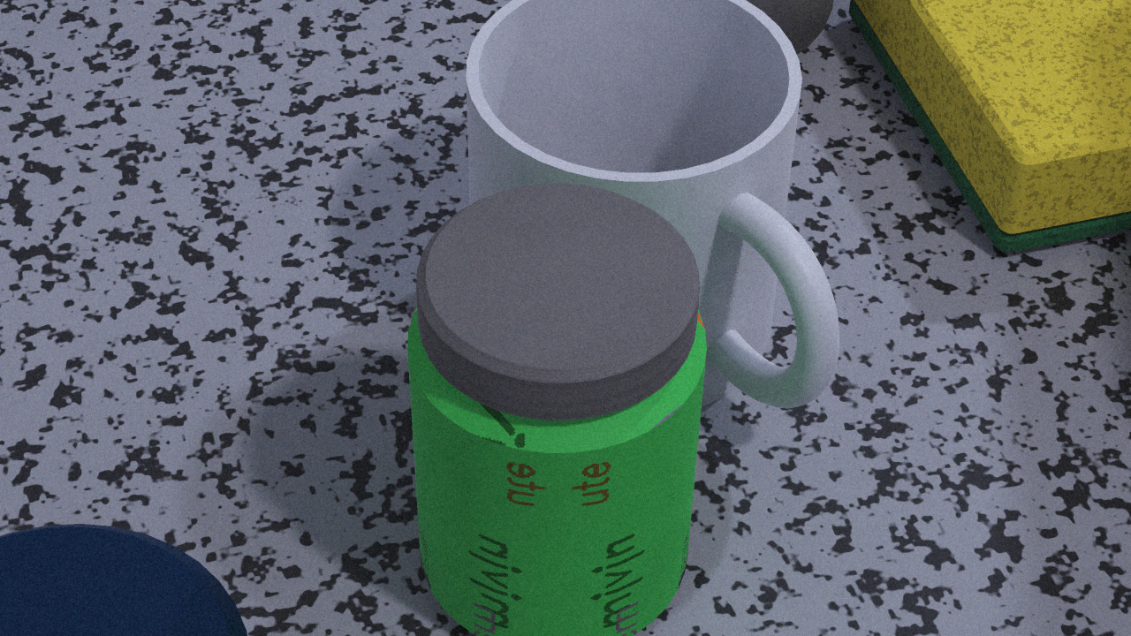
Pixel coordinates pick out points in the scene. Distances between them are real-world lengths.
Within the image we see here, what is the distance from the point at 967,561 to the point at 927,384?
0.06 metres

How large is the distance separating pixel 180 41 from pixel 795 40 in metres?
0.19

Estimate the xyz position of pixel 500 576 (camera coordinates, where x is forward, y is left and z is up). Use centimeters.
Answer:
(43.5, 1.4, -5.6)

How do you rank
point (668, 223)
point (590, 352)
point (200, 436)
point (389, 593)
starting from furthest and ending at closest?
point (200, 436), point (389, 593), point (668, 223), point (590, 352)

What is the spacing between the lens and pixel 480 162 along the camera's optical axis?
478 mm

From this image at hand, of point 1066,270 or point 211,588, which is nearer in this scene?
point 211,588

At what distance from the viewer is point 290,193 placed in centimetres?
56.8

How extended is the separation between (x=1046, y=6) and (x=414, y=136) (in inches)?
7.28

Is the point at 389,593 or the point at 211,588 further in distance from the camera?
the point at 389,593

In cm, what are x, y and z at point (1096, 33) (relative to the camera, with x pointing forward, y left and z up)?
(56.3, -14.9, 8.0)

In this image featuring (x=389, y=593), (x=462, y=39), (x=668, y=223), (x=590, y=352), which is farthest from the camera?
(x=462, y=39)

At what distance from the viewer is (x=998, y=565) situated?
1.571ft

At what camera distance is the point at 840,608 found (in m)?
0.47

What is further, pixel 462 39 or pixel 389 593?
pixel 462 39

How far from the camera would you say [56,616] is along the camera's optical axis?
16.63 inches

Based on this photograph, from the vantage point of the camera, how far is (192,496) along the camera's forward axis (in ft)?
1.61

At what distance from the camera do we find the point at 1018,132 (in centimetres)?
53.2

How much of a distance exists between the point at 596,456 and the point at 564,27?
148 mm

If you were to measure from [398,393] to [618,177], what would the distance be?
0.10 metres

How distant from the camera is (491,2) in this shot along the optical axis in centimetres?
63.2

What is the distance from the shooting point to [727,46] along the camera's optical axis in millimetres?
509

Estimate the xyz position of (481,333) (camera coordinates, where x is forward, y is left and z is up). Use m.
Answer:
(0.397, 0.017, -0.003)

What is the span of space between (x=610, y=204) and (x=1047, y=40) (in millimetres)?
193
